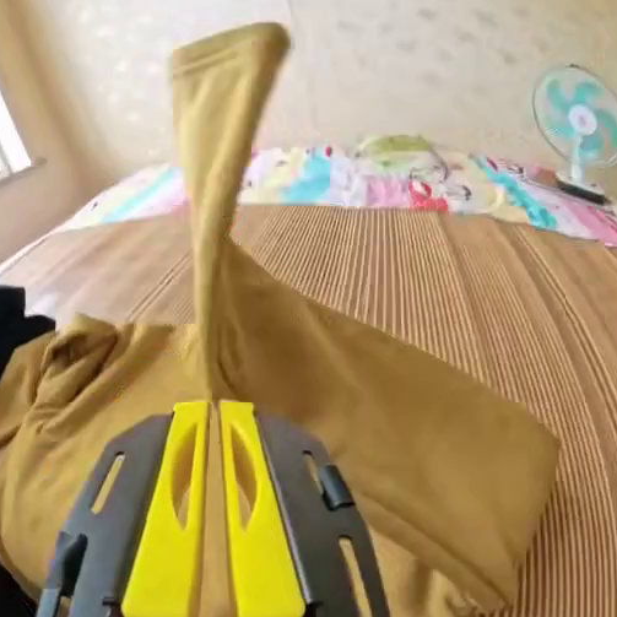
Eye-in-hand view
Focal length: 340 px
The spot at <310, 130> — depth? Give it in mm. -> 1576 mm
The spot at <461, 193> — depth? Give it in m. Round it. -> 1.02 m
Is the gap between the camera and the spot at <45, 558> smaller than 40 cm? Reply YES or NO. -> YES
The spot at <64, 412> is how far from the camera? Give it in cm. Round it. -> 30 cm
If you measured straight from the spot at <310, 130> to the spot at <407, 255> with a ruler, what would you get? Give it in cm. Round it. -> 118 cm
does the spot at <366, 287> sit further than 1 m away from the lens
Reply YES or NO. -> NO
